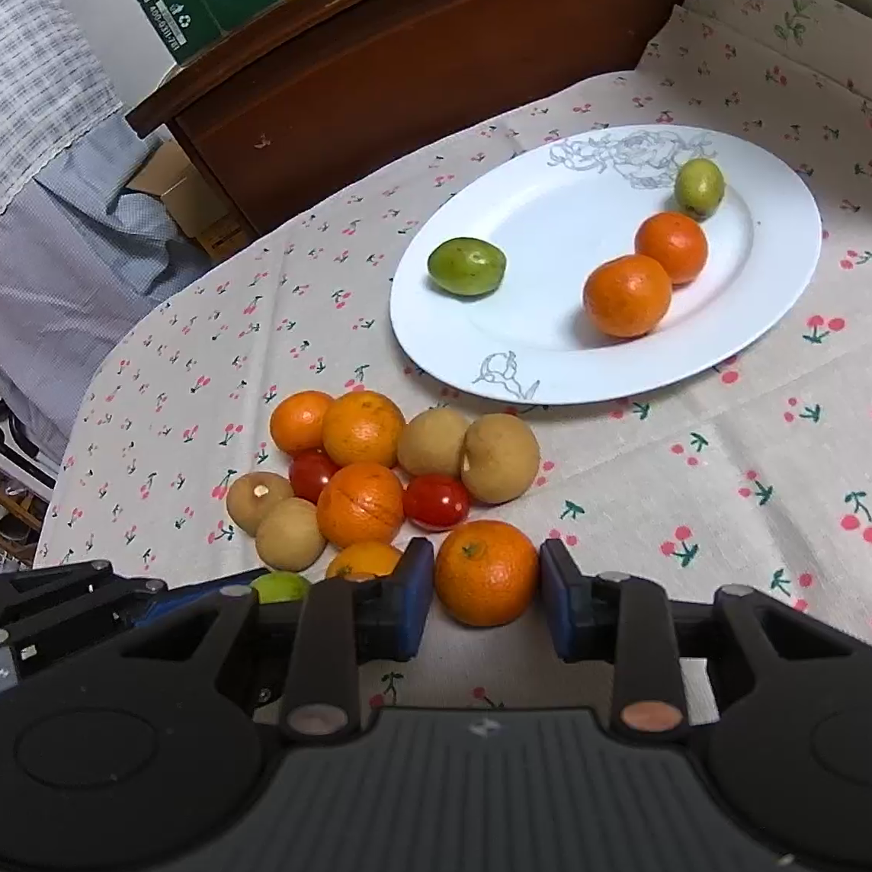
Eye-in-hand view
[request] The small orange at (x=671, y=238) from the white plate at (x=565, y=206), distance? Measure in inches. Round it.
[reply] 4
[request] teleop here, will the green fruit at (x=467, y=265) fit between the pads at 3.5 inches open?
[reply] Yes
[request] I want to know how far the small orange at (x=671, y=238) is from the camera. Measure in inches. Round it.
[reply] 8
